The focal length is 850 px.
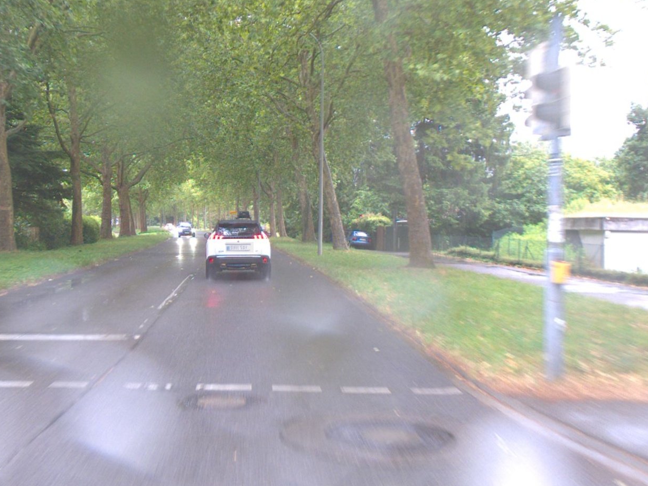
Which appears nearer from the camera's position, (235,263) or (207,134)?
(235,263)

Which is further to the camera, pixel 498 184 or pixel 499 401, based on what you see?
pixel 498 184

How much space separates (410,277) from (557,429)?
12.7 meters

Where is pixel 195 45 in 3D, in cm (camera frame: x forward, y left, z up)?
(4005, 608, 895)

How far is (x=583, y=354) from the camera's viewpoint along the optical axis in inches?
342

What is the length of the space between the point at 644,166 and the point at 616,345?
195 ft

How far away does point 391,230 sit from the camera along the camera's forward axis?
197 ft

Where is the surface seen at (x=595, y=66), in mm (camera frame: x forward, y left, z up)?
(21588, -6779, 4212)

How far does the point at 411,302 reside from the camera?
1475cm

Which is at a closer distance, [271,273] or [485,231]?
[271,273]

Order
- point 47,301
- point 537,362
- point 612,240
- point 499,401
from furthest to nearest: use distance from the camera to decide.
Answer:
point 612,240 > point 47,301 > point 537,362 > point 499,401

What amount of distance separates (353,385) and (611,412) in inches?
90.7

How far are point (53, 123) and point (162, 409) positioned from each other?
169 ft

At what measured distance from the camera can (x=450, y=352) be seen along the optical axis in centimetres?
1000

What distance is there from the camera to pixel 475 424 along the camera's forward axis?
6.78 metres

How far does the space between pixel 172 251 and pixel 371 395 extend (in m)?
14.9

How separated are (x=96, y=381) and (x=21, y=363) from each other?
4.38 ft

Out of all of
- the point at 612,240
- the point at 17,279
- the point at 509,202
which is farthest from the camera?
the point at 509,202

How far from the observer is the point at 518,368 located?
27.8 feet

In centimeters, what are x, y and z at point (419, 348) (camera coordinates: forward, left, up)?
(1049, -115, -123)

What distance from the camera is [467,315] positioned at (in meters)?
12.4

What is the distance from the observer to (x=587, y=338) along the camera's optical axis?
9.45m

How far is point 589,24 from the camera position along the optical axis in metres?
21.6
